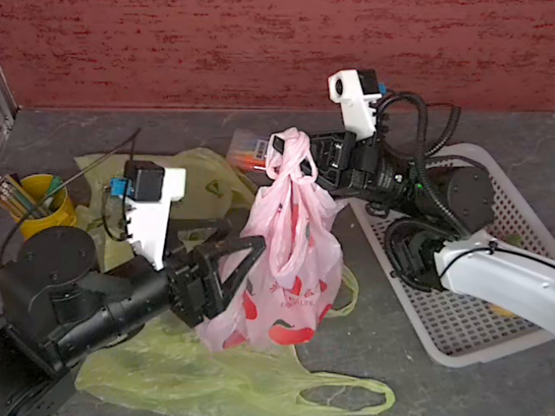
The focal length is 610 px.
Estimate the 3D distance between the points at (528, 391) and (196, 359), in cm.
48.5
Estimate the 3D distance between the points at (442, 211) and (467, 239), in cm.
7.2
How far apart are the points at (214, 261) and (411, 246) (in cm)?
25.0
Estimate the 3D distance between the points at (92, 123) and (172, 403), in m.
0.60
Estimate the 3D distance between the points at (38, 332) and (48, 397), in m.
0.05
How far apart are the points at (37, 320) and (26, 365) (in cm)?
5.6
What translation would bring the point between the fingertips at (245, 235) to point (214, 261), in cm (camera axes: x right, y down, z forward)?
-2.3, 1.4, -7.8
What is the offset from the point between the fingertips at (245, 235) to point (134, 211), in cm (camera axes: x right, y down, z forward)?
-9.1, -3.0, -8.6
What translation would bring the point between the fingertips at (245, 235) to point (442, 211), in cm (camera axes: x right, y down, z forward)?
18.5, -2.8, -4.9
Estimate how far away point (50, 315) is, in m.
0.46
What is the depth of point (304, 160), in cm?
61.6
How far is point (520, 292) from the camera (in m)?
0.57
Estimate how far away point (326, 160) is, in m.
0.64
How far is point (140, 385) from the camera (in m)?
0.84
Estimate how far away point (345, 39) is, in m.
1.12
